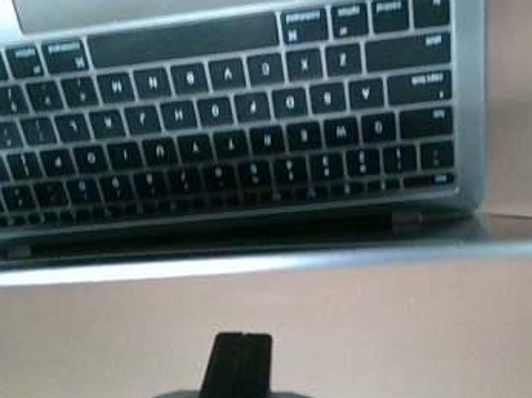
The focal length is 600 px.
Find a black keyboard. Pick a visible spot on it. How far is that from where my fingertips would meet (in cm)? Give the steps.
Where the fingertips would meet: at (246, 369), depth ~ 16.4 cm
Black keyboard: at (320, 105), depth ~ 29.6 cm
Forward = object depth - fingertip depth = 29.6 - 16.4 = 13.2 cm
Right of the fingertips ~ 2.8 cm
Down from the fingertips ~ -8.3 cm
Distance = sqrt(forward**2 + right**2 + down**2) = sqrt(13.2**2 + 2.8**2 + (-8.3)**2) = 15.8 cm
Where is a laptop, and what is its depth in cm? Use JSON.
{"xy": [183, 19], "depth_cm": 28.2}
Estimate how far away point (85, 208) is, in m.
0.33
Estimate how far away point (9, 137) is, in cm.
31.1
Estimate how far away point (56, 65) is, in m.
0.29
